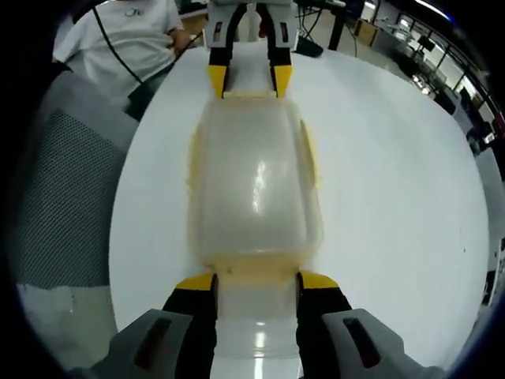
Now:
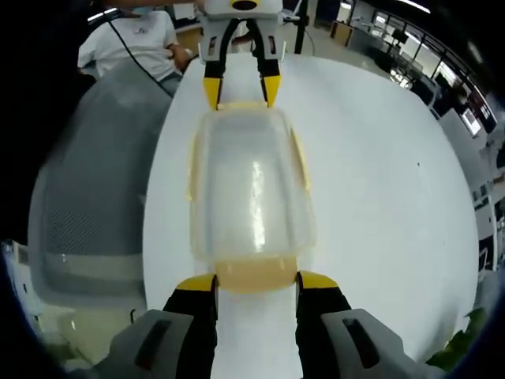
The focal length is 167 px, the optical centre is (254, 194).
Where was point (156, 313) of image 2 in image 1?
on the gripper
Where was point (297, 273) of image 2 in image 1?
on the gripper
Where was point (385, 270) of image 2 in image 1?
out of view
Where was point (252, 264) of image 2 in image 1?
moved
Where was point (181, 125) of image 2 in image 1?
[138, 203]
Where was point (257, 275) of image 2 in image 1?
moved
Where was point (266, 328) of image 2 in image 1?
out of view
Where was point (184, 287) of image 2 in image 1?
on the gripper
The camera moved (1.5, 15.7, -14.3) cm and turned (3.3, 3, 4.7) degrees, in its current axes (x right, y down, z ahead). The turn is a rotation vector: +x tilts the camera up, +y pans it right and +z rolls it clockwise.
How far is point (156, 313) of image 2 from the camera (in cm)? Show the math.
Same point in image 1: it moves with the camera, so can't triangulate
Depth by eye ≈ 4.9 cm
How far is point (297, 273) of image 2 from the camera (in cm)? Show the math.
Same point in image 1: it moves with the camera, so can't triangulate
Depth by eye ≈ 10.8 cm
